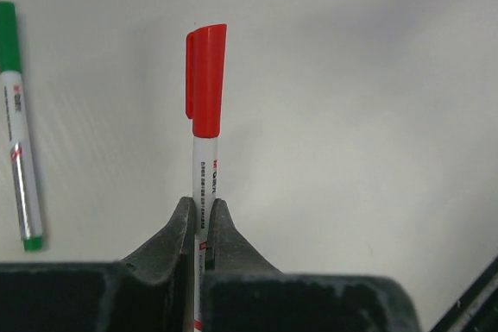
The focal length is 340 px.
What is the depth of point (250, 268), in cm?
7.8
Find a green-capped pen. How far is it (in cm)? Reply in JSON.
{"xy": [15, 122], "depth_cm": 18.5}
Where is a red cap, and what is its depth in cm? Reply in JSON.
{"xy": [206, 79], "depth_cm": 12.6}
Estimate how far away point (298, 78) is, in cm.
27.8
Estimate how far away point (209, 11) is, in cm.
25.3
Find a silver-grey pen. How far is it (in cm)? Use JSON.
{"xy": [205, 166], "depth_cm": 13.6}
